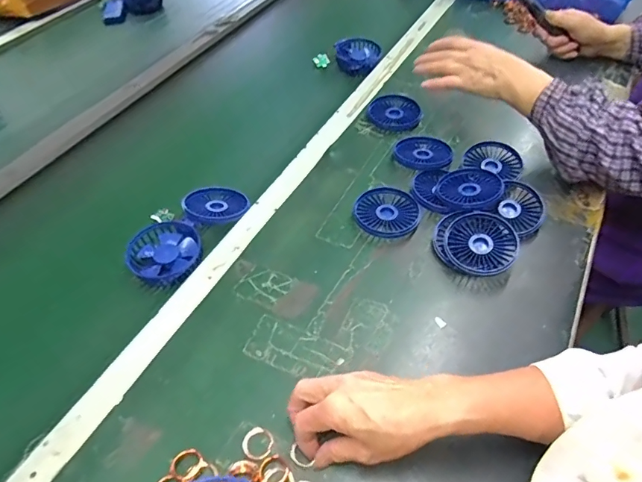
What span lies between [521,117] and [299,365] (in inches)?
18.34

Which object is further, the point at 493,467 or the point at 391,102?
the point at 391,102

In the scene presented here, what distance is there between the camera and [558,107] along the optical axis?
56.3 cm

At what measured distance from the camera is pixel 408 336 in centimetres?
48.7

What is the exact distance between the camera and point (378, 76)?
806mm

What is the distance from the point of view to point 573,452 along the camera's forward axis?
276mm

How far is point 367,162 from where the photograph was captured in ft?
2.17

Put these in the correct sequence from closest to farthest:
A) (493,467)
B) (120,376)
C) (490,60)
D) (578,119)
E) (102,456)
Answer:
(493,467), (102,456), (120,376), (578,119), (490,60)

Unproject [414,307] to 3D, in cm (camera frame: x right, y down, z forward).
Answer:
(11.0, 7.7, 50.5)

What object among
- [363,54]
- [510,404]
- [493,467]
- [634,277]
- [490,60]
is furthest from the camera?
[363,54]

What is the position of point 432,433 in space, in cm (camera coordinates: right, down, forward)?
(9.0, 15.3, 34.5)

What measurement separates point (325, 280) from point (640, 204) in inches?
19.67

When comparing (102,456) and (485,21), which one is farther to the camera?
(485,21)

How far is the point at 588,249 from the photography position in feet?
1.78

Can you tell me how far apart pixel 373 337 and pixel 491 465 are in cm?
16.9

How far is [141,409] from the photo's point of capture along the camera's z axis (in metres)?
0.46

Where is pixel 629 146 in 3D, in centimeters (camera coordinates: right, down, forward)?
(38.3, -11.7, 51.8)

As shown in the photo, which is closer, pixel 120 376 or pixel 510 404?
pixel 510 404

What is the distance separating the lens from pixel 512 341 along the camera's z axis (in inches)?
19.11

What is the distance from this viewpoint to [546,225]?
1.845 ft

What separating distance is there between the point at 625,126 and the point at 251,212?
19.37 inches

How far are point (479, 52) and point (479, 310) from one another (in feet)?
1.21

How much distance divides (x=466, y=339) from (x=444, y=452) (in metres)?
0.13
